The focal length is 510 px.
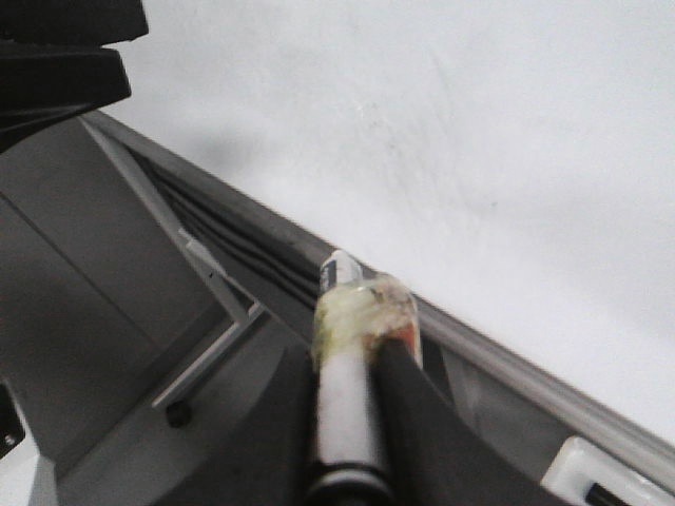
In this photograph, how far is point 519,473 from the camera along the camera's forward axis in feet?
0.217

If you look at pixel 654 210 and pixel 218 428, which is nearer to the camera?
pixel 654 210

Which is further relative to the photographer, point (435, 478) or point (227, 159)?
point (227, 159)

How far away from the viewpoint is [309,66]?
35.1 centimetres

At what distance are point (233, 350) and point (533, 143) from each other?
1268mm

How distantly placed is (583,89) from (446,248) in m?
0.105

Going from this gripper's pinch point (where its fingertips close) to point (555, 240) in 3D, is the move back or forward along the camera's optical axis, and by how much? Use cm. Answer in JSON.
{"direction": "forward", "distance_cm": 13.0}

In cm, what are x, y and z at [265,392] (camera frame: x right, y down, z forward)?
(-1.3, 2.6, 9.0)

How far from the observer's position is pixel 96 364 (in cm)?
122.0

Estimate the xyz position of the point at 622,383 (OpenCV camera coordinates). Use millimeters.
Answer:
(126, 63, 233)

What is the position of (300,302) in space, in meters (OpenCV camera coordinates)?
(-0.052, 0.075, 0.642)

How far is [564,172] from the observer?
241mm

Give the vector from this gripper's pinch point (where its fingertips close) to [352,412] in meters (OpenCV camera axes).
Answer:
(0.001, -0.003, -0.029)

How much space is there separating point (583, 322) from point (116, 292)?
3.649 ft

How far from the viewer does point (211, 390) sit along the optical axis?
4.474 feet

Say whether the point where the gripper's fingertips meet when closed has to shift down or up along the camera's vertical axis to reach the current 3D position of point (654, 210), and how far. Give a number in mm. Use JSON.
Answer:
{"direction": "up", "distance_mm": 45}

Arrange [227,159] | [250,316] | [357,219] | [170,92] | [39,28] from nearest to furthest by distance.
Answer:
[39,28] < [357,219] < [227,159] < [170,92] < [250,316]

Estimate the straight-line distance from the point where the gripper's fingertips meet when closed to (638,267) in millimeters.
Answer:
167

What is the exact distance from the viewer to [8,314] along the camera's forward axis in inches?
40.01

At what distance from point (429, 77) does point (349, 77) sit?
61 millimetres

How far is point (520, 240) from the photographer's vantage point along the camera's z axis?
25.9 centimetres

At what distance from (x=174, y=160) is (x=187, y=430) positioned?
1.016 m

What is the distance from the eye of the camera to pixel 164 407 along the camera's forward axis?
4.409 feet

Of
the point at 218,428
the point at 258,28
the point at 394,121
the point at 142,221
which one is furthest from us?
the point at 218,428

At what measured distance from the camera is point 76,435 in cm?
128.0

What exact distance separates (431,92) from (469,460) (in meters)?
0.246

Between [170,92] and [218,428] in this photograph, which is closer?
[170,92]
